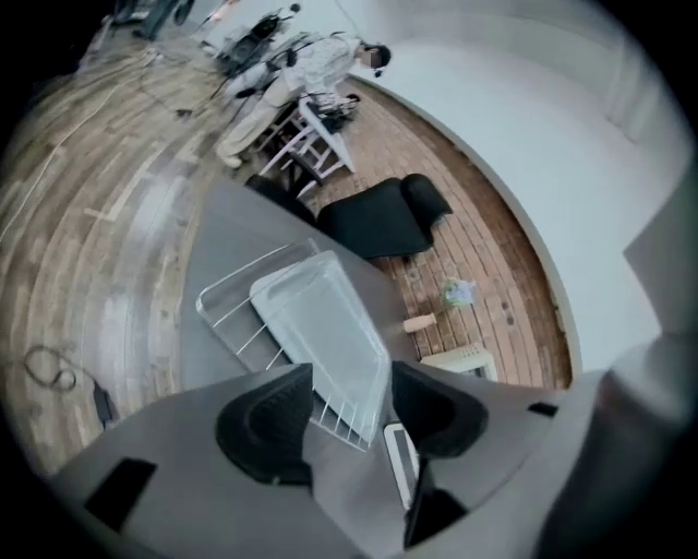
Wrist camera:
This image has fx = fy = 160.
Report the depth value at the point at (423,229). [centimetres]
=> 71.7cm
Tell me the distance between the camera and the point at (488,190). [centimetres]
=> 64.7cm
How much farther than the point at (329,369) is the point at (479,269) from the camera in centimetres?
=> 40.0cm
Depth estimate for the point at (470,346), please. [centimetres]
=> 53.4cm
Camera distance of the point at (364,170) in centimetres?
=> 109.3cm
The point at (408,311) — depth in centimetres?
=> 78.3cm
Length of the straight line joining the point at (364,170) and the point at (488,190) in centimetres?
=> 83.5cm
